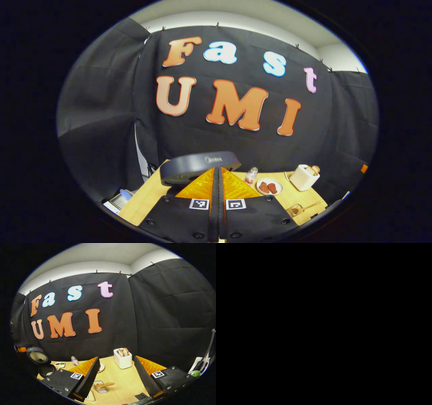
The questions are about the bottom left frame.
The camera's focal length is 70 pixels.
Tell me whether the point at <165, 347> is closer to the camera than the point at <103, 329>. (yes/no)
Yes.

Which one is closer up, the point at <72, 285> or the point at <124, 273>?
The point at <72, 285>.

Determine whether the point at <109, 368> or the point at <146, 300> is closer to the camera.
The point at <109, 368>.

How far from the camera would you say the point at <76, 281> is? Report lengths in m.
Roughly 0.723 m.

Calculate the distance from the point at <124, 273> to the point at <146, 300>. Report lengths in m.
Roughly 0.709 m.

